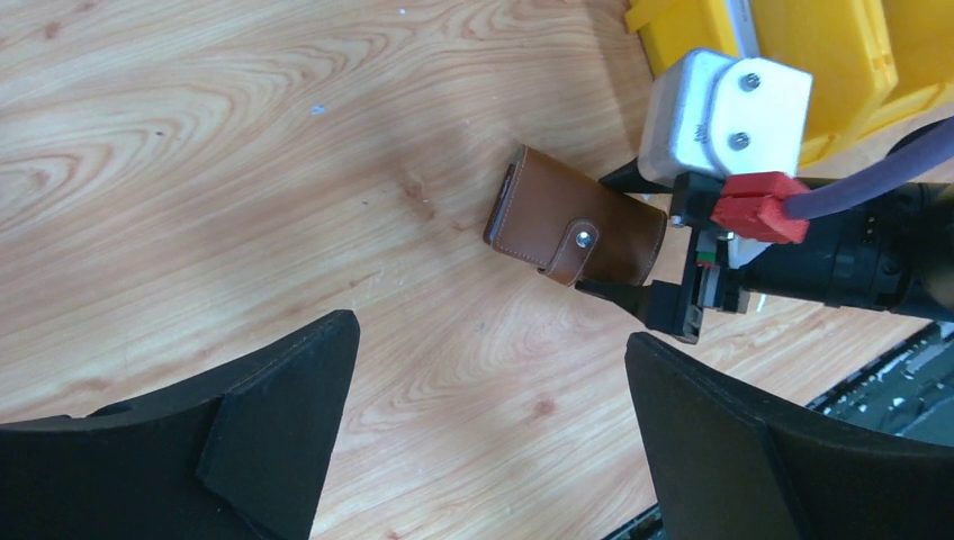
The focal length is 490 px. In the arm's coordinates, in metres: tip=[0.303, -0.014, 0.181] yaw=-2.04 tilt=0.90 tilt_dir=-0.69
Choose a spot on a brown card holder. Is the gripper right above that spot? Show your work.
Brown card holder: pixel (555, 207)
Spot straight below the gripper: (416, 302)
Gap right in the image ≈ 0.078 m
Gap up in the image ≈ 0.060 m
Image right, in the arm's axes = (cos(yaw), sin(yaw)) = (cos(-2.04), sin(-2.04)) = (-0.452, -0.892)
Image up, in the arm's axes = (-sin(yaw), cos(yaw)) = (0.892, -0.452)
Move = gap right * image right + gap up * image up = 0.078 * (-0.452, -0.892) + 0.060 * (0.892, -0.452) = (0.018, -0.097) m
Target = tip + move = (0.303, -0.014) + (0.018, -0.097) = (0.321, -0.111) m
Length of the move = sqrt(0.018^2 + (-0.097)^2) = 0.099 m
Lined up (within 0.02 m)? 0.099 >= 0.02, so no
